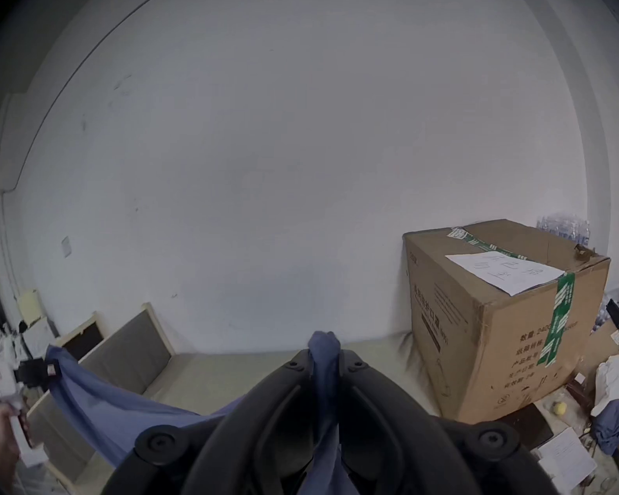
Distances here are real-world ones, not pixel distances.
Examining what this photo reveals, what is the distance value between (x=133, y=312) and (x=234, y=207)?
47.16 inches

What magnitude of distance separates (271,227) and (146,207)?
0.773 meters

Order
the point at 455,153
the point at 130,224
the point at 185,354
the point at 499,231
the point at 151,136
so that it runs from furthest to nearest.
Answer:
the point at 185,354, the point at 130,224, the point at 151,136, the point at 455,153, the point at 499,231

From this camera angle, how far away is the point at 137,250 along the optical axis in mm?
1120

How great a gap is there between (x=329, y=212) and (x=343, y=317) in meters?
0.501

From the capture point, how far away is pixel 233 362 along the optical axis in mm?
1065

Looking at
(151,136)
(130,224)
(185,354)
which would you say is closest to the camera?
(151,136)

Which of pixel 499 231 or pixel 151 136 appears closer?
pixel 499 231

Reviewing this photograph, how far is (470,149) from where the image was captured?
0.749m

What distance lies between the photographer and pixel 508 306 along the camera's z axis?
0.303 m

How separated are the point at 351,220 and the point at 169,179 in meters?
0.929

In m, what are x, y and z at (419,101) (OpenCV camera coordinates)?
(0.450, -0.629, 0.736)

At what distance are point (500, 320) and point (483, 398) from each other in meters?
0.270

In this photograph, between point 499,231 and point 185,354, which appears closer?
point 499,231

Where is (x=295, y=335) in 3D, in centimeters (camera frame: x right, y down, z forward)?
(-7.5, 45.2, 108.8)

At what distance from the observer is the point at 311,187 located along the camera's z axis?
2.954ft

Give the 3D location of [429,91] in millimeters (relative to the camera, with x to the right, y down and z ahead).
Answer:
(498, -684, 714)

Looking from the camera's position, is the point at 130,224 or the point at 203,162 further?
the point at 130,224

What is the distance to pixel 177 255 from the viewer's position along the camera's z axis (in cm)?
107.8

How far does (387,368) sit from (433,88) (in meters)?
1.226

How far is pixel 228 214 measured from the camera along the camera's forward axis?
979mm

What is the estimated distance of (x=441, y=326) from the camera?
55.2 centimetres

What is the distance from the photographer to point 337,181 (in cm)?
88.0
